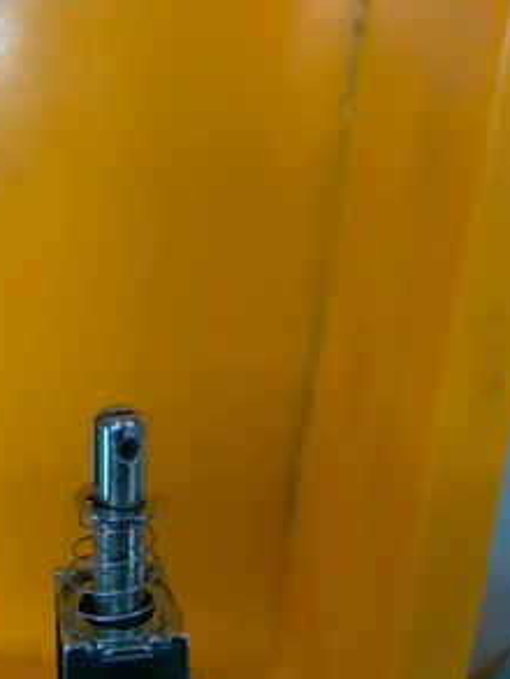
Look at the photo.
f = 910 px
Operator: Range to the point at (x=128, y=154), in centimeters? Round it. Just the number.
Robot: 21
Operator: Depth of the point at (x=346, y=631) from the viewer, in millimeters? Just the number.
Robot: 214
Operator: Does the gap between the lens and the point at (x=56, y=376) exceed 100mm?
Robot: Yes.
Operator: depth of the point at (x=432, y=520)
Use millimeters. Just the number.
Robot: 182
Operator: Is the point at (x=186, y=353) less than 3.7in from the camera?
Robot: No.
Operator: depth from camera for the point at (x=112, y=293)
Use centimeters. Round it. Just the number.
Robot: 22
